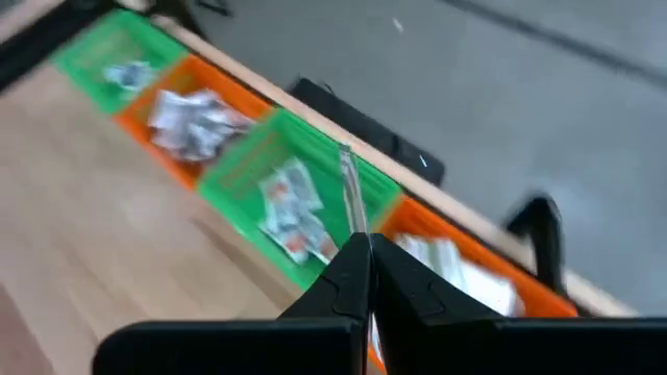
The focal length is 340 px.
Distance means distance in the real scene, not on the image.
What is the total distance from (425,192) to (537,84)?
4.391 feet

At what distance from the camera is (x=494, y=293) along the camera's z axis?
232 millimetres

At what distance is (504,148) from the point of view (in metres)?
1.270

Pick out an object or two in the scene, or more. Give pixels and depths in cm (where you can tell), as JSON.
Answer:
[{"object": "green basket", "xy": [262, 172], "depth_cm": 35.2}, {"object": "thin strip packet", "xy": [351, 193]}, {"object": "orange basket", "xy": [459, 261], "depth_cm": 24.9}]

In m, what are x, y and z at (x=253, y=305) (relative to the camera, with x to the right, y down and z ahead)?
(-0.079, 0.109, 0.311)

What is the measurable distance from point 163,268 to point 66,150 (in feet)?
0.760

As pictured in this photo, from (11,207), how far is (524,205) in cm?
56.4

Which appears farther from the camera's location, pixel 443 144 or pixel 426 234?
pixel 443 144

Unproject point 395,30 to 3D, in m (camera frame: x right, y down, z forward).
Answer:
(0.267, -0.753, 1.617)

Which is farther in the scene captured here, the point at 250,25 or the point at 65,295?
the point at 250,25

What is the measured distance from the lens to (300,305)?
6.3cm

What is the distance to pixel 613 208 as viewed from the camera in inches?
44.00

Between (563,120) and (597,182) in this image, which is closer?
(597,182)

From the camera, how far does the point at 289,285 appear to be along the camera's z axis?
12.34 inches

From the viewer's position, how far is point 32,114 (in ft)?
1.522

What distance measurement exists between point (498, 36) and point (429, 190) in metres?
1.504

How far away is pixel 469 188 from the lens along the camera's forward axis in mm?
1220

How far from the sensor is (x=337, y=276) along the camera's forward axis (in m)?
0.074
